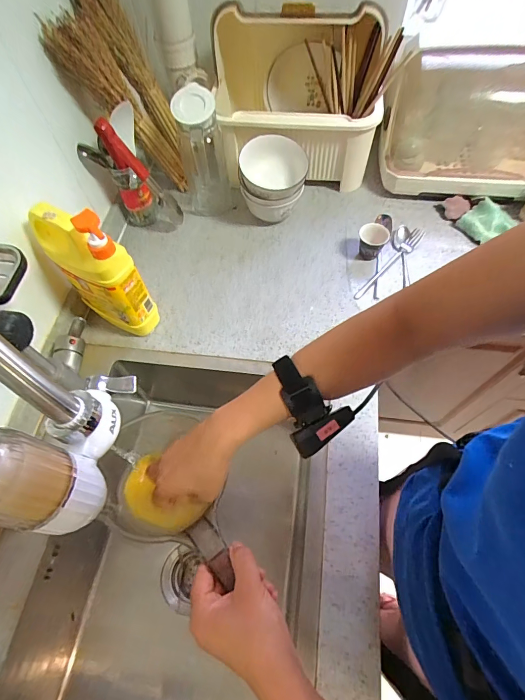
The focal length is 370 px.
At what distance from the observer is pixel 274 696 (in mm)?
296

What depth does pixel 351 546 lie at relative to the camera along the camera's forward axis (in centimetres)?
49.4

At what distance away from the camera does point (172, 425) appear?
0.501 meters

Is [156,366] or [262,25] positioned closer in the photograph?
[156,366]

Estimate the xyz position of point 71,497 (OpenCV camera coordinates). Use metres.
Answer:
(-0.137, 0.106, 0.267)

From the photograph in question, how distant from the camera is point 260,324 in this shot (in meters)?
0.660

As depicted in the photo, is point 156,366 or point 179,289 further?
point 179,289

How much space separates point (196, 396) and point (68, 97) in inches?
21.86

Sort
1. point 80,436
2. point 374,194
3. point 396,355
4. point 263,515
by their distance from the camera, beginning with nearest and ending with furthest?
point 80,436 → point 396,355 → point 263,515 → point 374,194

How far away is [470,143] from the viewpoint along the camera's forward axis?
2.524ft

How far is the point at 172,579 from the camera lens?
25.51 inches

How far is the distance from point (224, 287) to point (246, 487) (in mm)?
379

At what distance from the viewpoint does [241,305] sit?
26.49 inches

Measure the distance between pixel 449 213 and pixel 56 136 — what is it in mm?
734

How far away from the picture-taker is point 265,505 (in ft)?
2.297

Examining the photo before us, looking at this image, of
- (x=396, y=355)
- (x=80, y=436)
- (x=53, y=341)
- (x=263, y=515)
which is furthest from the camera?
(x=263, y=515)

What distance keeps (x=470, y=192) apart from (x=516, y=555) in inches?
29.85

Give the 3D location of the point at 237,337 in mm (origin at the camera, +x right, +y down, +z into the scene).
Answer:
(-45, -22, 652)

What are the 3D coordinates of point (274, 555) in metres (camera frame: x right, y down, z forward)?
(0.022, 0.371, 0.669)

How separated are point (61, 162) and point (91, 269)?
0.240 meters

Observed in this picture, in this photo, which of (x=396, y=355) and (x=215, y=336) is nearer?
(x=396, y=355)

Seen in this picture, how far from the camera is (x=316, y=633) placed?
456 millimetres

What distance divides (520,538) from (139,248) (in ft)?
2.452
